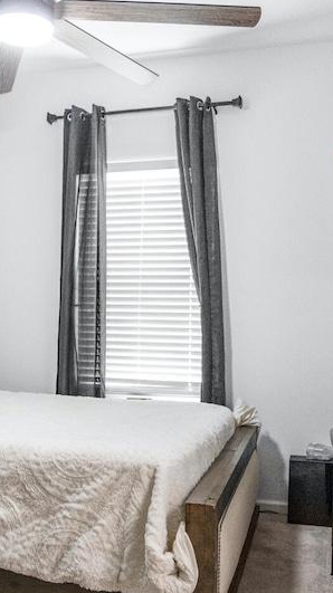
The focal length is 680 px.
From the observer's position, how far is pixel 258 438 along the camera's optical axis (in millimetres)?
4046

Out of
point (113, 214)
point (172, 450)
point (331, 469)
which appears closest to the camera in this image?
point (172, 450)

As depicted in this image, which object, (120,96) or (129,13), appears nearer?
(129,13)

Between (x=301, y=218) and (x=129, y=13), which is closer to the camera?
(x=129, y=13)

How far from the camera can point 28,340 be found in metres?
4.59

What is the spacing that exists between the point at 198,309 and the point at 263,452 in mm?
972

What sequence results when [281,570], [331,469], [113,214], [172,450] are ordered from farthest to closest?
[113,214] > [331,469] > [281,570] > [172,450]

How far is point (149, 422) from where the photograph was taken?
297 cm

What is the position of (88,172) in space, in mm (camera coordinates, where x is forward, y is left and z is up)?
(4439, 512, 807)

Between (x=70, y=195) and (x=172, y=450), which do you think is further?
(x=70, y=195)

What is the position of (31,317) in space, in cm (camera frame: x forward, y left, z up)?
(460, 93, -15)

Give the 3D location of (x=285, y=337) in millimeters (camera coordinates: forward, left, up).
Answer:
(4201, -720, -257)

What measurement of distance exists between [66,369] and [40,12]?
2.33 metres

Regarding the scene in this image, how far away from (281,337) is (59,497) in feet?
7.36

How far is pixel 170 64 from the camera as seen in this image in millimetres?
4430

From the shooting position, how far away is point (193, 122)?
4.24 meters

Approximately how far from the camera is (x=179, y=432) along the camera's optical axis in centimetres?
271

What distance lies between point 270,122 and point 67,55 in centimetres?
135

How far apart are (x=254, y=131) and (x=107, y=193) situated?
3.33 ft

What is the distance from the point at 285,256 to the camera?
13.9 feet

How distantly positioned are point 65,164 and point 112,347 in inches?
48.8

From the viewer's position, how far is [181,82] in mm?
4410

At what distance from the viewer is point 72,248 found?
4354 mm
